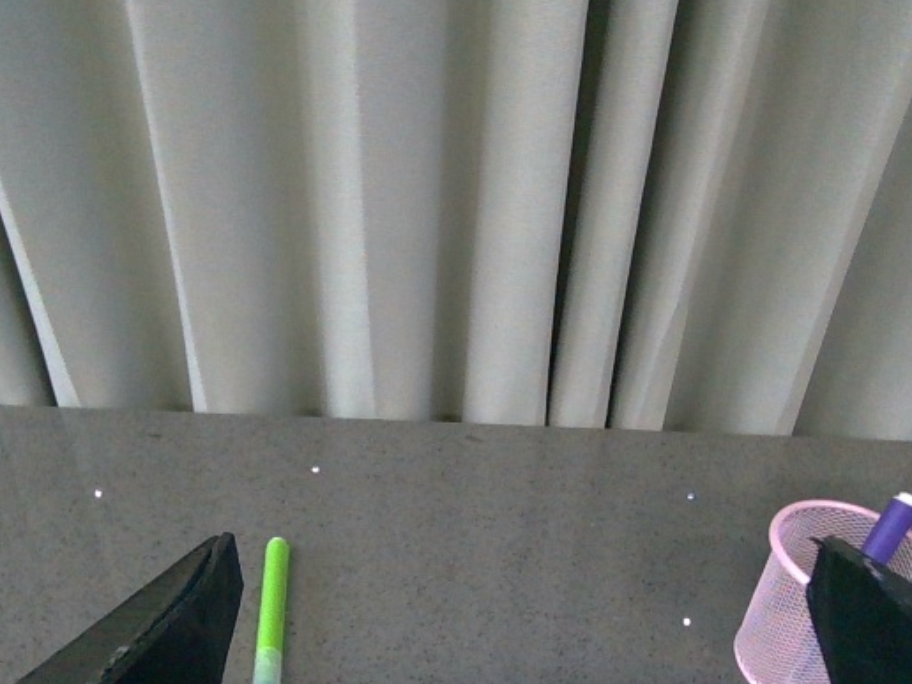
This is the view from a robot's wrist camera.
**Question:** Tool tip moves 10 centimeters along its heading. Still short of the purple pen at (904,508) afterwards? Yes or no?
**Answer:** Yes

**Question:** Where does the purple pen at (904,508) sit, left or right, with respect to the gripper?
**Answer:** Hmm, right.

